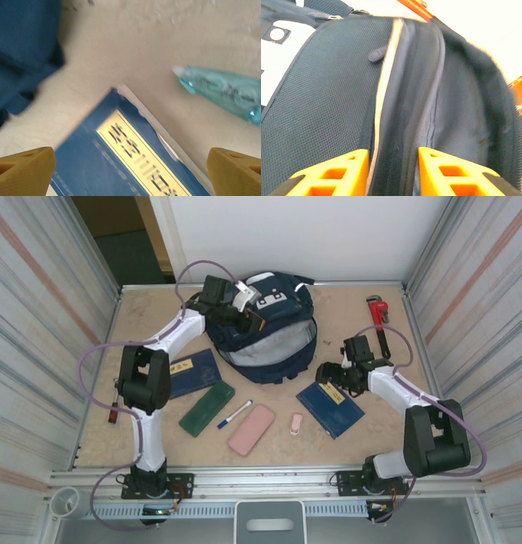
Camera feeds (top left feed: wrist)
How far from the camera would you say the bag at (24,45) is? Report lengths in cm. 13 cm.
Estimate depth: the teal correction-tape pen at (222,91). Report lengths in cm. 11 cm.
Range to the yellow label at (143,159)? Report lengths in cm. 13 cm.
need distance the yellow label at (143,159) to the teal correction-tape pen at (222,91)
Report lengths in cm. 8 cm.
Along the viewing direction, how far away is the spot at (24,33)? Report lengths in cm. 13 cm.
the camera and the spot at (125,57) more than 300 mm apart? No.
